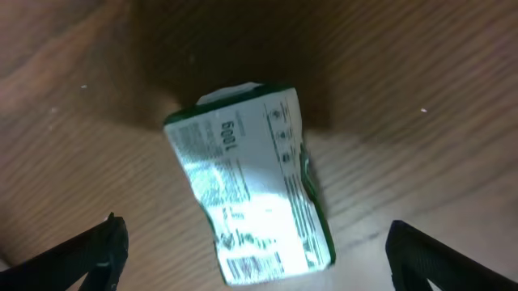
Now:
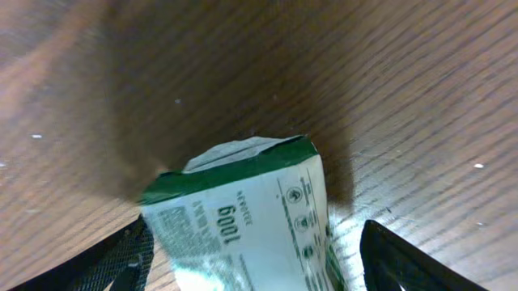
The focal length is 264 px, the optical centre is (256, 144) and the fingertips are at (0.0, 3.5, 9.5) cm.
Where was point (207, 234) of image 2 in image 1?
[213, 143]
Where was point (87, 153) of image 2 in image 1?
[122, 99]
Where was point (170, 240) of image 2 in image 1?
[187, 149]
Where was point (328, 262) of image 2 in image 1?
[302, 171]
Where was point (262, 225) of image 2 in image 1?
[253, 136]
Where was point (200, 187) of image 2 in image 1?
[209, 109]
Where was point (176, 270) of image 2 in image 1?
[192, 173]
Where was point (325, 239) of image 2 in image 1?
[300, 153]
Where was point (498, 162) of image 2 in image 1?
[438, 107]
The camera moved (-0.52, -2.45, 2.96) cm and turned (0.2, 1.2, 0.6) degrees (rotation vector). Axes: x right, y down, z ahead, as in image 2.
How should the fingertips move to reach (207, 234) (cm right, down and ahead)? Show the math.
Same point in image 1: (213, 143)
Lens distortion: small
Corrected for the turn = (213, 143) rotated by (-0.2, -1.2, -0.6) degrees = (207, 144)
Shift in y = 144 - 234 = -90 px
Pixels from centre = 144 - 144 = 0 px
Depth = (focal length · move down - pixels from centre · move ahead) / shift = (264 · (-2.45) - 0 · 2.96) / (-90) = (-646.8 - 0) / (-90) = -646.8 / (-90) = 7.2 cm
Right of the camera = (x - centre x) · depth / focal length = (207 - 256) · 7.2 / 264 = -1.3 cm
Down from the camera = (y - centre y) · depth / focal length = (234 - 144) · 7.2 / 264 = 2.5 cm
Offset = (right, down, depth) - fingertips = (-1.3, 2.5, 7.2) - (0.0, 3.5, 9.5) = (-1.3, -1.0, -2.3) cm
If I closed now, would that point be between the fingertips? no
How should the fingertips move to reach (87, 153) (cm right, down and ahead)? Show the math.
Same point in image 1: (122, 99)
Lens distortion: small
Corrected for the turn = (122, 99) rotated by (-0.2, -1.2, -0.6) degrees = (115, 101)
Shift in y = 101 - 153 = -52 px
Pixels from centre = 101 - 144 = -43 px
Depth = (focal length · move down - pixels from centre · move ahead) / shift = (264 · (-2.45) - (-43) · 2.96) / (-52) = (-646.8 - (-127.28)) / (-52) = -519.52 / (-52) = 10.0 cm
Right of the camera = (x - centre x) · depth / focal length = (87 - 256) · 10.0 / 264 = -6.4 cm
Down from the camera = (y - centre y) · depth / focal length = (153 - 144) · 10.0 / 264 = 0.3 cm
Offset = (right, down, depth) - fingertips = (-6.4, 0.3, 10.0) - (0.0, 3.5, 9.5) = (-6.4, -3.2, 0.5) cm
If I closed now, would that point be between the fingertips? no
